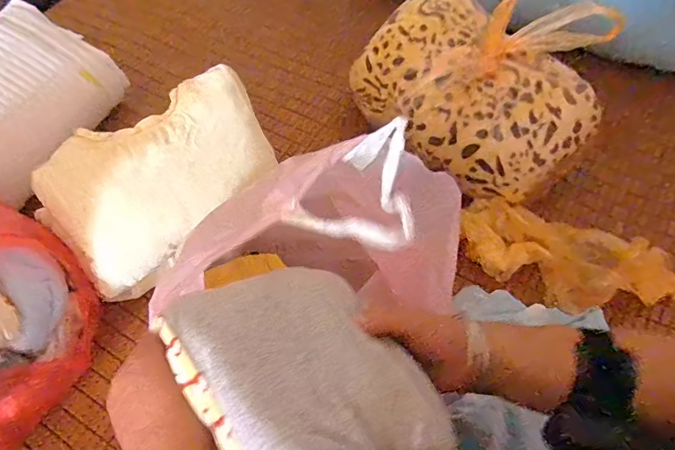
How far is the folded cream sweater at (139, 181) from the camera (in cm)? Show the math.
Edge pixels: (60, 238), (244, 85)
Physical size ≈ 30.7 cm
Size in pixels = √((244 - 60)² + (238 - 85)²) = 239 px
Focal length ≈ 450 px
Depth = focal length × physical size / size in pixels = 450 × 30.7 / 239 = 57.8 cm
